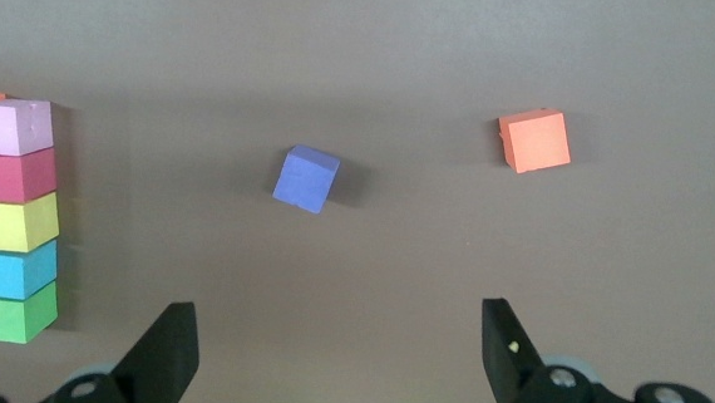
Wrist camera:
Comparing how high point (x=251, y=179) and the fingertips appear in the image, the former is higher.
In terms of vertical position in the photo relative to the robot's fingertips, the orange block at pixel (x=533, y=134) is further up.
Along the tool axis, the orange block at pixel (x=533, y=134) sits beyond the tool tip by 38.8cm.
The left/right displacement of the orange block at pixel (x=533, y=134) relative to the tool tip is 19.7cm right.
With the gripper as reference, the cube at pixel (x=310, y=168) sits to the left.
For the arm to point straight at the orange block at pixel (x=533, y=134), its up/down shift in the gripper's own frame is 0.9cm up.
